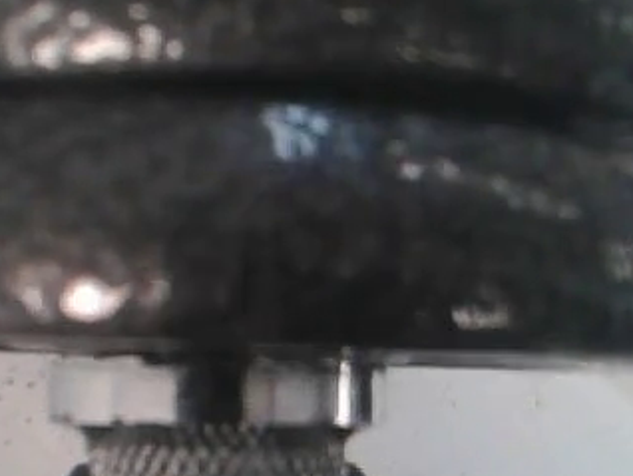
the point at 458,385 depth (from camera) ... 6.6 in
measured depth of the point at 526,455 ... 6.8 in
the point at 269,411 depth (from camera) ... 3.2 in
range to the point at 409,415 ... 6.4 in
